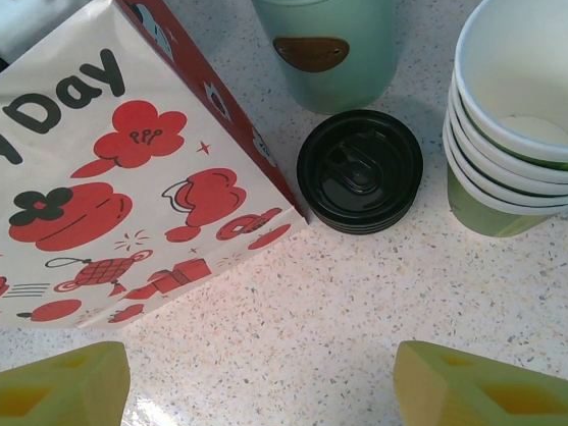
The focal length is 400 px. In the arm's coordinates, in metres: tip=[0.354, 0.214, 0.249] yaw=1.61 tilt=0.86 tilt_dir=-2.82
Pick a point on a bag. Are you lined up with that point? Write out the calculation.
Bag: at (102, 178)
Going straight down, the gripper lands at: (357, 360)
Gap right in the image: about -0.085 m
Gap up in the image: about 0.076 m
Image right, in the arm's axes = (cos(yaw), sin(yaw)) = (cos(1.61), sin(1.61)) = (-0.039, 0.999)
Image up, in the arm's axes = (-sin(yaw), cos(yaw)) = (-0.999, -0.039)
Move = gap right * image right + gap up * image up = -0.085 * (-0.039, 0.999) + 0.076 * (-0.999, -0.039) = (-0.073, -0.088) m
Goal = tip + move = (0.354, 0.214) + (-0.073, -0.088) = (0.281, 0.126) m
Length of the move = sqrt((-0.073)^2 + (-0.088)^2) = 0.114 m
Lined up (within 0.02 m)? 0.114 >= 0.02, so no
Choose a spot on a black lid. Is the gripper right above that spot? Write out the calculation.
Black lid: at (360, 160)
Going straight down, the gripper lands at: (357, 360)
Gap right in the image: about 0.021 m
Gap up in the image: about 0.145 m
Image right, in the arm's axes = (cos(yaw), sin(yaw)) = (cos(1.61), sin(1.61)) = (-0.039, 0.999)
Image up, in the arm's axes = (-sin(yaw), cos(yaw)) = (-0.999, -0.039)
Move = gap right * image right + gap up * image up = 0.021 * (-0.039, 0.999) + 0.145 * (-0.999, -0.039) = (-0.146, 0.015) m
Goal = tip + move = (0.354, 0.214) + (-0.146, 0.015) = (0.208, 0.229) m
Length of the move = sqrt((-0.146)^2 + 0.015^2) = 0.147 m
Lined up (within 0.02 m)? 0.147 >= 0.02, so no
